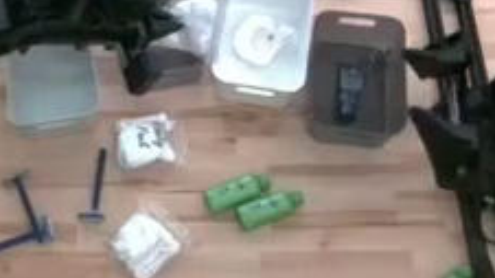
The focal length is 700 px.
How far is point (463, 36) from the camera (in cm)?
81.4
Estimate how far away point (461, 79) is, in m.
0.806
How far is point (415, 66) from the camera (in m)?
0.807
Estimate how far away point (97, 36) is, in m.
0.815
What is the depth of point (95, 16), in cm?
79.9
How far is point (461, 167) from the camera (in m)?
0.751
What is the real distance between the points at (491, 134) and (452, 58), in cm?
9.7
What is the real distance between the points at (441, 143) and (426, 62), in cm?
9.5
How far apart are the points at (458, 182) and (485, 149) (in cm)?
4.6
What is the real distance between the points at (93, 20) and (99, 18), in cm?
0.8
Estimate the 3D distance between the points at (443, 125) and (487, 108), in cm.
7.7
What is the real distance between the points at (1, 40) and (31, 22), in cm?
3.7
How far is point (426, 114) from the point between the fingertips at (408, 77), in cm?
4.7
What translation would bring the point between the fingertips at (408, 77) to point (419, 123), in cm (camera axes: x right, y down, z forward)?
0.8, 4.9, -1.1
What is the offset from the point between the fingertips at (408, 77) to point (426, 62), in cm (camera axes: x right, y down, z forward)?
3.4, -1.7, 3.8
